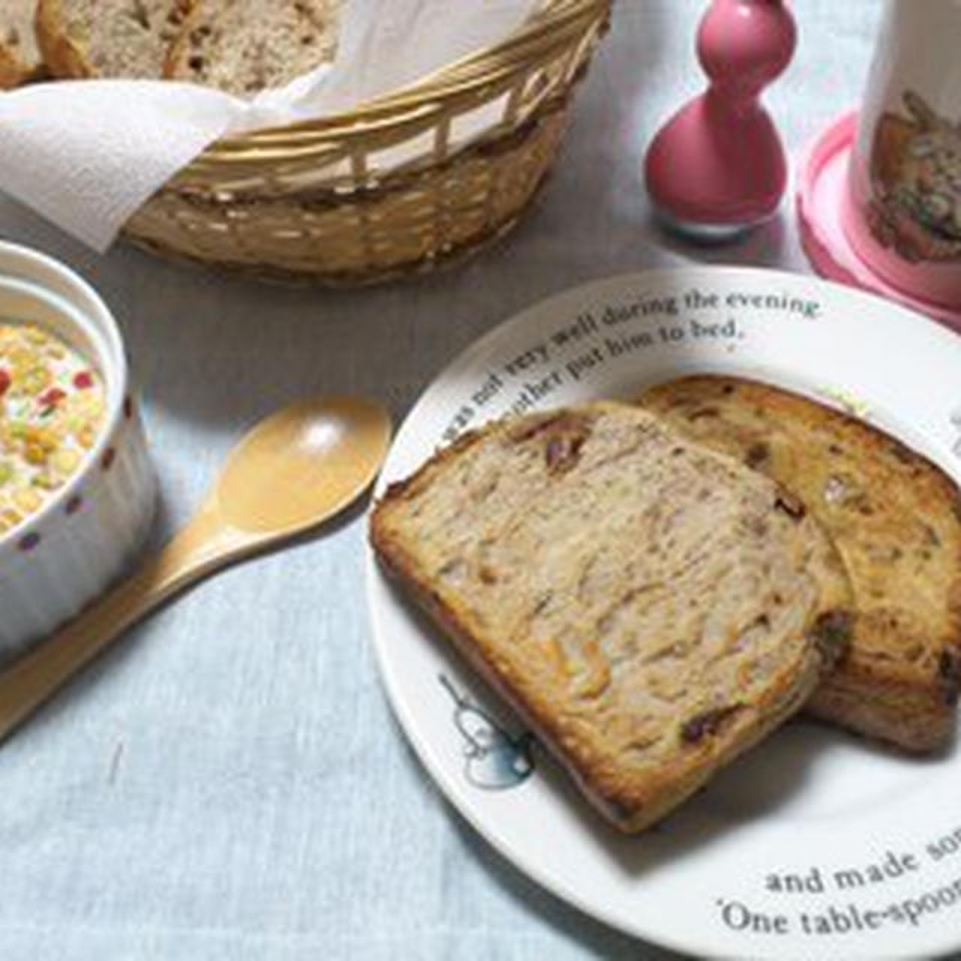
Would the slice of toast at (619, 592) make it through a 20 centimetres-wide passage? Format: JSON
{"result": true}
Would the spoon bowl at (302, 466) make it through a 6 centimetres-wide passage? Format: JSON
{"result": true}
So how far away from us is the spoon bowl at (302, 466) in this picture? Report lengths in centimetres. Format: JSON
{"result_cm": 52.9}
